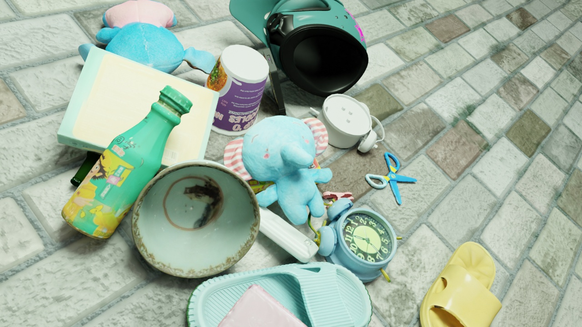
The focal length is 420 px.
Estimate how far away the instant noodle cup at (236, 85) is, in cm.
72.4
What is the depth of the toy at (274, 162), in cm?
65.2
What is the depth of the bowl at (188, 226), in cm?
56.8
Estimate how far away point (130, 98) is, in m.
0.588
